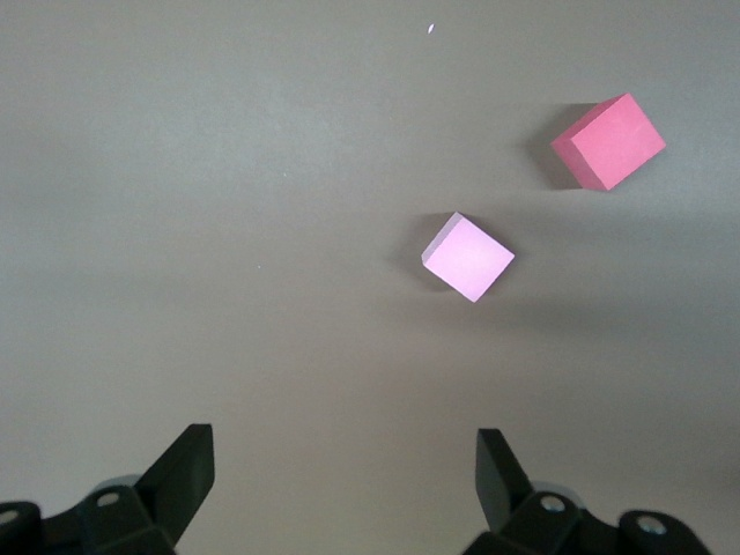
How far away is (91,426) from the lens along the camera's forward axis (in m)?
0.582

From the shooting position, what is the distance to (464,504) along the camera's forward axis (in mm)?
560

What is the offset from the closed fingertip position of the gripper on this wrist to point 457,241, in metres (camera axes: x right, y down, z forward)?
(0.090, -0.102, 0.263)

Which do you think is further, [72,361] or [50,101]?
[72,361]

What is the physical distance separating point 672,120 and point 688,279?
166 mm

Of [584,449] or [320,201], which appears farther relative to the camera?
[584,449]

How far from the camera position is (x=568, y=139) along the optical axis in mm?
408

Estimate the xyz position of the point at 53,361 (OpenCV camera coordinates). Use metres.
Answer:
(-0.407, 0.100, 0.565)

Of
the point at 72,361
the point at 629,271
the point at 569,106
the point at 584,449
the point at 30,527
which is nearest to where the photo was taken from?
the point at 30,527

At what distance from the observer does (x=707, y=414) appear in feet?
1.663

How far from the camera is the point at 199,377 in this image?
0.552m

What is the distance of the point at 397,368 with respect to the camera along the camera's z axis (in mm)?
526

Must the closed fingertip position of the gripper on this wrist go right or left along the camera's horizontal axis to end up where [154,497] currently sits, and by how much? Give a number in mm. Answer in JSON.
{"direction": "left", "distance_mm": 46}

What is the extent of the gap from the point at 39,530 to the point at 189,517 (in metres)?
0.039

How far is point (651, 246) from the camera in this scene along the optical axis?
0.470 m

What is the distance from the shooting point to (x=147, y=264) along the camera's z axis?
1.719 feet

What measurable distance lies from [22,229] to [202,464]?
1.777 ft

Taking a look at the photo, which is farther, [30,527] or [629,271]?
[629,271]

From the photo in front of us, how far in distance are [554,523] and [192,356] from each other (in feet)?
1.709

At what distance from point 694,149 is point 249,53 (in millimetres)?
463

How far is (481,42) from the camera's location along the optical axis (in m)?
0.440

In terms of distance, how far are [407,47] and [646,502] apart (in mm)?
590

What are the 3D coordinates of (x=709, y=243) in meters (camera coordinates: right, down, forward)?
(0.351, -0.041, 0.465)

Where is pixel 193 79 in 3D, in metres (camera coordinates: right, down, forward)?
(-0.191, -0.216, 0.472)

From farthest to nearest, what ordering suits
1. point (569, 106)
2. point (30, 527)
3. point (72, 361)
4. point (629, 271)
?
point (72, 361), point (629, 271), point (569, 106), point (30, 527)

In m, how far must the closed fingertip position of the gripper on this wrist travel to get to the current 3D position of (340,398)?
0.387

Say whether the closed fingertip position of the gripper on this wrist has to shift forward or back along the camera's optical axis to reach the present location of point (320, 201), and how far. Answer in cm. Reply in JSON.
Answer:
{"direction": "forward", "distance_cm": 32.5}
